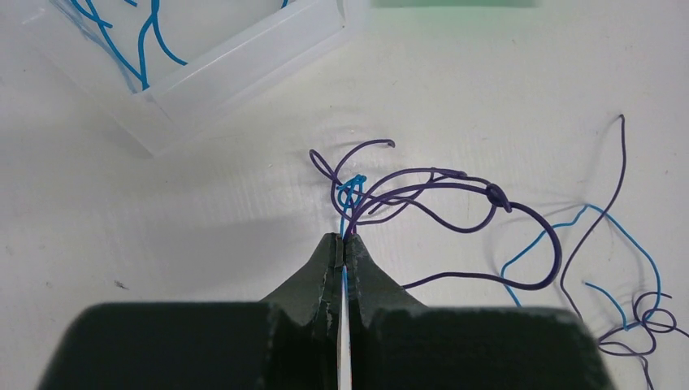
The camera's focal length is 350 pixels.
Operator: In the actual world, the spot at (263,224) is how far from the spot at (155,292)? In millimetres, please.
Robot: 64 millimetres
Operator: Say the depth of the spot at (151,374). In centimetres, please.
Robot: 3.0 centimetres
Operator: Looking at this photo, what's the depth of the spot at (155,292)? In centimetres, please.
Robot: 17.9 centimetres
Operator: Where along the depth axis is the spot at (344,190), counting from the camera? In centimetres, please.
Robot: 20.3 centimetres
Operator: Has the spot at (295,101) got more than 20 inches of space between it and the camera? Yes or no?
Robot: no
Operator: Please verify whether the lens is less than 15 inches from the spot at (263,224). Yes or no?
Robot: yes
